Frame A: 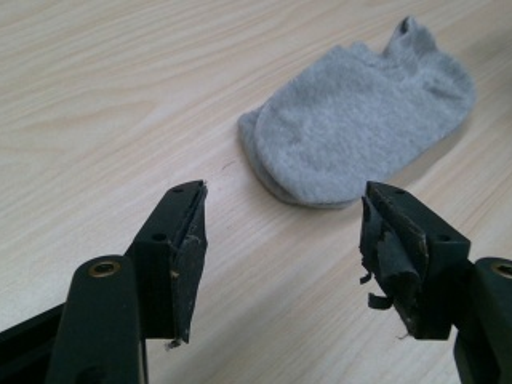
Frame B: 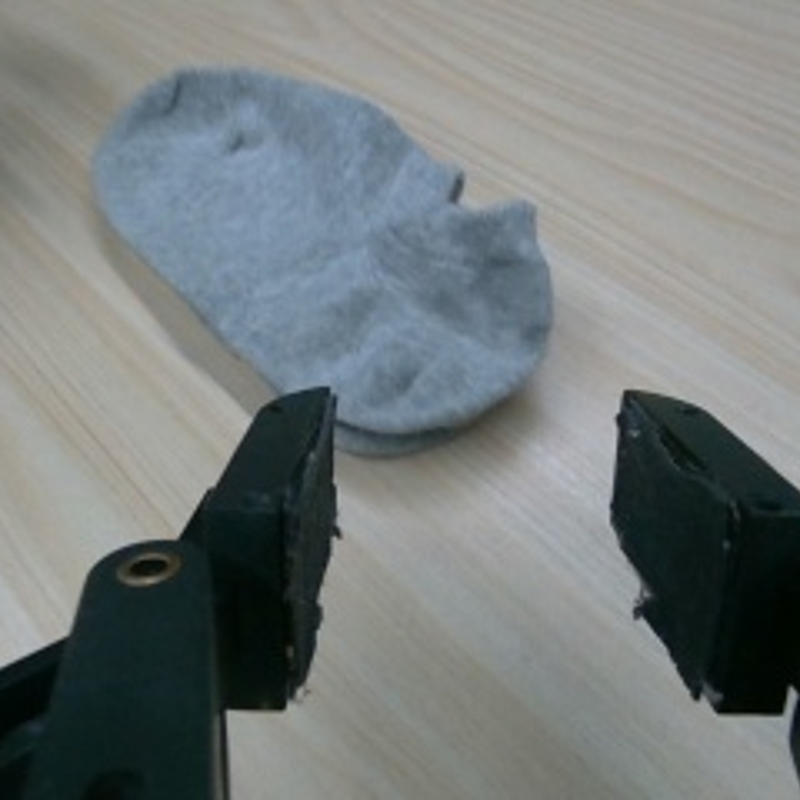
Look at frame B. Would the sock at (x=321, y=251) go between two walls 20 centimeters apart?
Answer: Yes.
